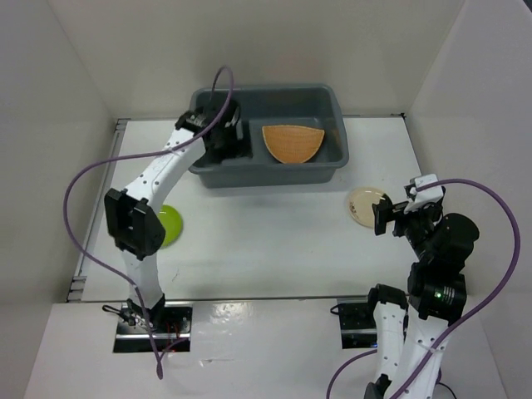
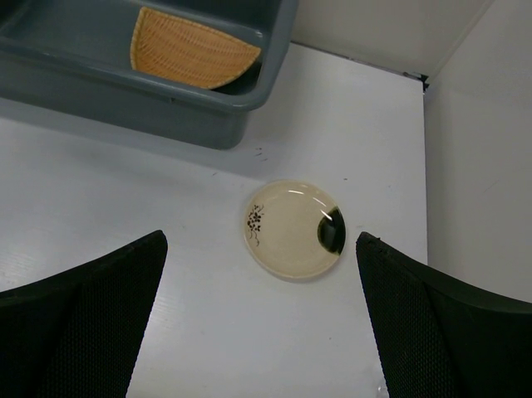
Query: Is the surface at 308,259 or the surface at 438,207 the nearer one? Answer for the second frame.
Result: The surface at 308,259
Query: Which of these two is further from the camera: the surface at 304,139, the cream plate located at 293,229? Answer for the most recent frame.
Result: The surface at 304,139
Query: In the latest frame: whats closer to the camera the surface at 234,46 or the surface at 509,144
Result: The surface at 509,144
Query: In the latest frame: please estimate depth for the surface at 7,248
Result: ~15.9 inches
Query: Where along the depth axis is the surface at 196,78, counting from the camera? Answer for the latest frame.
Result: ~22.0 inches
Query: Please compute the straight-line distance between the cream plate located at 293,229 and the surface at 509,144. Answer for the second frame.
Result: ~12.3 inches
